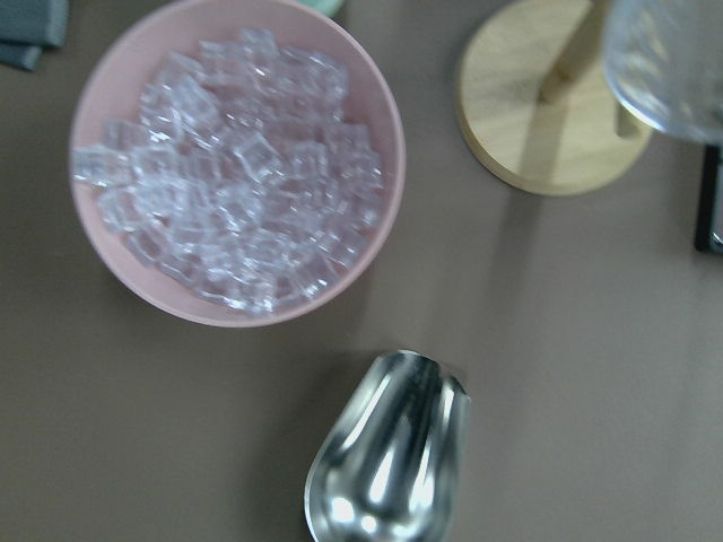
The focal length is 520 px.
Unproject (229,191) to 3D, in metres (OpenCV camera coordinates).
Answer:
(-0.088, -0.052, 0.347)

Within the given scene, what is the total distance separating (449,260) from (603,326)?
12.3 cm

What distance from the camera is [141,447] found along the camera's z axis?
387mm

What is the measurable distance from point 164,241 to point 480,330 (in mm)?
229

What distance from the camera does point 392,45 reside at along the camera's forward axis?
0.402 metres

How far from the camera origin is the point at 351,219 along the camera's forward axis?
0.331 metres

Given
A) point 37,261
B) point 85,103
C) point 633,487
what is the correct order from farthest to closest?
1. point 37,261
2. point 633,487
3. point 85,103

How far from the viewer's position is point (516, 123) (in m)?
0.379

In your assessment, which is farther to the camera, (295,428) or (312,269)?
(295,428)

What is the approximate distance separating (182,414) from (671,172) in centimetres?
40.6

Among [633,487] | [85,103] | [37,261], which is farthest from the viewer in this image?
[37,261]

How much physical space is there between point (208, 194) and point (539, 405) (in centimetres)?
27.7

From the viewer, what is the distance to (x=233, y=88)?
344 millimetres

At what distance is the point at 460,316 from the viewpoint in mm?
387

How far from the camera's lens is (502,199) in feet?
1.285

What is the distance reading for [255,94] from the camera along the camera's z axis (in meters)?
0.345

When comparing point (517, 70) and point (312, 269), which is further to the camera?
point (517, 70)

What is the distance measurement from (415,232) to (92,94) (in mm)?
229

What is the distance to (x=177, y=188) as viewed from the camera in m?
0.341

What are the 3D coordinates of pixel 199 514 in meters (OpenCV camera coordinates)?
(-0.120, 0.180, 0.383)

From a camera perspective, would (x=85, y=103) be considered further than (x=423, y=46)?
No

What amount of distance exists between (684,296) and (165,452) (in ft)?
1.308

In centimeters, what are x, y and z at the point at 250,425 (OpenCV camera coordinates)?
(-8.3, 11.5, 38.5)
